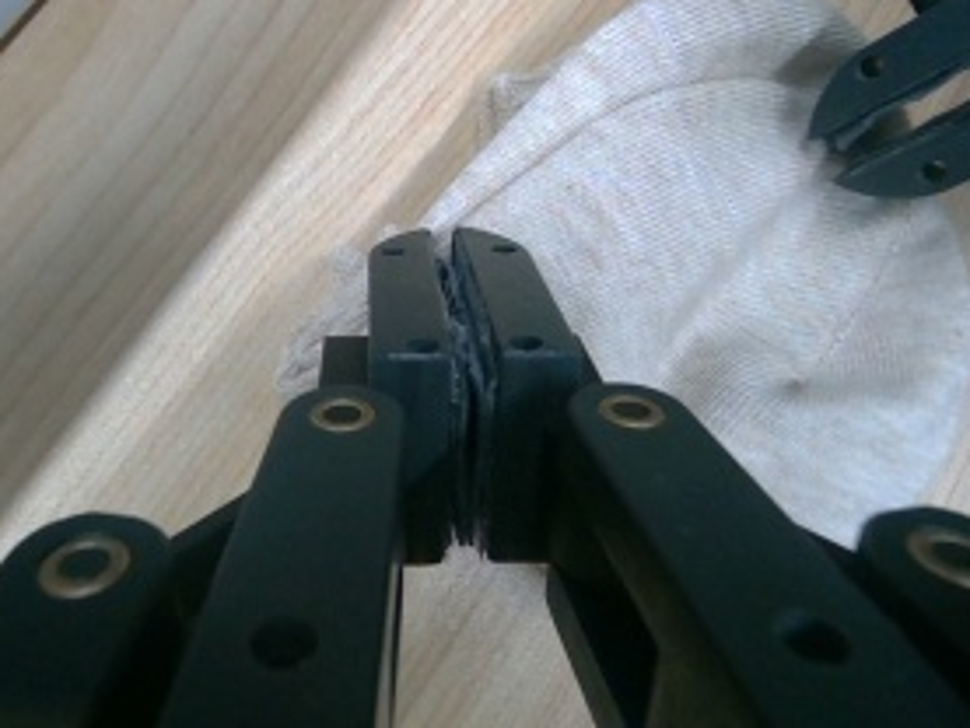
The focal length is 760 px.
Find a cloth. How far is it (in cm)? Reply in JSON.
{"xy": [761, 292], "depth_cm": 10.6}
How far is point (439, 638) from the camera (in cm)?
11.5
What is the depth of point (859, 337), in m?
0.11
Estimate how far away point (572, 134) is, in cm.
10.2
